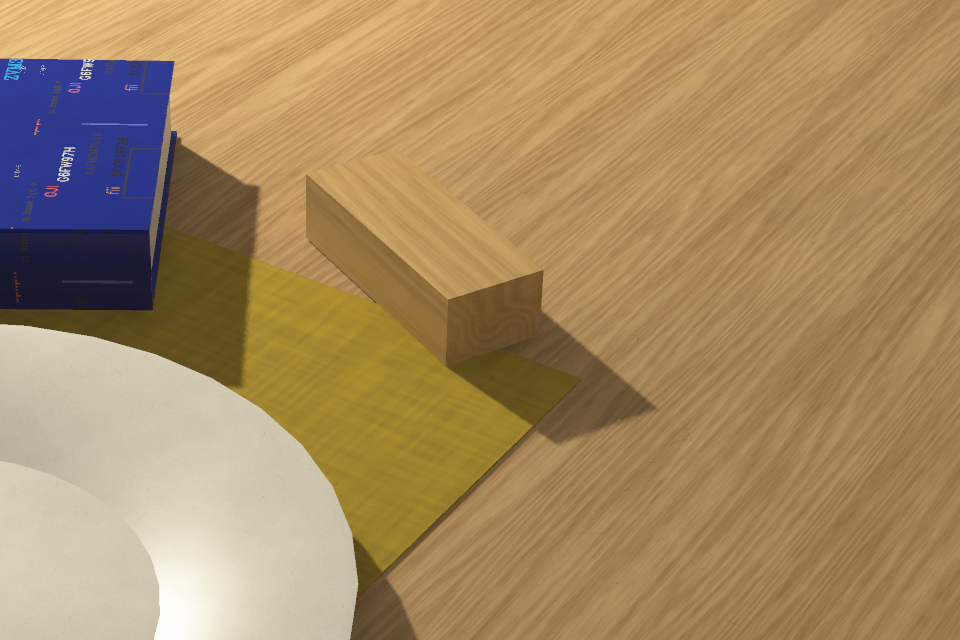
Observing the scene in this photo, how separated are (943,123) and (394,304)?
9.81 inches

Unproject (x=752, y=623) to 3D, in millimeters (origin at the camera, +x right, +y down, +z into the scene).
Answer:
(73, 81, 619)

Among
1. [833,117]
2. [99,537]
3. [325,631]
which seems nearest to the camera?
[325,631]

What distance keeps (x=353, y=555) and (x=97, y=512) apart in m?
0.079

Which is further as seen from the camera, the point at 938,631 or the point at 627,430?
the point at 627,430

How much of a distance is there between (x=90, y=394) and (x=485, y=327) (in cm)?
12.4

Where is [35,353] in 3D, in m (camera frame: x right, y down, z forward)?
(-0.132, 0.010, 0.687)

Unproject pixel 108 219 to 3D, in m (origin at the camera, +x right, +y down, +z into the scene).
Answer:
(-0.117, -0.032, 0.723)

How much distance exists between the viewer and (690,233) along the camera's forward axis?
2.587 ft

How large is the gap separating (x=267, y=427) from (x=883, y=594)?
7.04 inches

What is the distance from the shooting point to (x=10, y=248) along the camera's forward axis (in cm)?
71.9

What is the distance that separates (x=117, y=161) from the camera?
754 mm

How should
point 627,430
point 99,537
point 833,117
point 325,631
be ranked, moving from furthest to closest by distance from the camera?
point 833,117 → point 627,430 → point 99,537 → point 325,631

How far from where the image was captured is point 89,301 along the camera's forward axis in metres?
0.731

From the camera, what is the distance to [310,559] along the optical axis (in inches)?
24.06

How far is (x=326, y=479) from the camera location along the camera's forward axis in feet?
2.094

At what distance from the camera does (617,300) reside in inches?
29.57

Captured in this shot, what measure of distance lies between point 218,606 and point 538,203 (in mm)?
248

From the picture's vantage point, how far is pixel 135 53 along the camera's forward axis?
2.906ft

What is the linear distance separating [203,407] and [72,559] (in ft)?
0.218

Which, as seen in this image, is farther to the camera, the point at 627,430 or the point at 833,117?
the point at 833,117

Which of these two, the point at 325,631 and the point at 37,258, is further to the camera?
the point at 37,258

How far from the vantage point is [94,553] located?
62.5 cm
